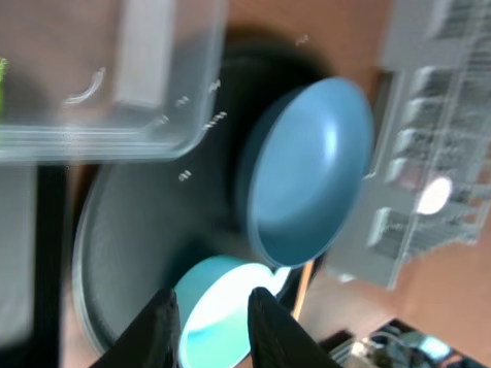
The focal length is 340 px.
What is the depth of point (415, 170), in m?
0.434
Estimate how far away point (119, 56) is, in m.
0.225
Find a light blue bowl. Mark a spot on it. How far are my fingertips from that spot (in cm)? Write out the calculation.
Where the fingertips would meet: at (210, 304), depth ≈ 9.5 cm
Light blue bowl: at (304, 164), depth ≈ 40.3 cm
Ahead = object depth - fingertip depth = 40.3 - 9.5 = 30.8 cm
Right of the fingertips ≈ 11.0 cm
Down from the fingertips ≈ -6.0 cm
Total distance = √(ahead² + right² + down²) = √(30.8² + 11.0² + (-6.0)²) = 33.3 cm
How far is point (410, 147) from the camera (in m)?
0.438
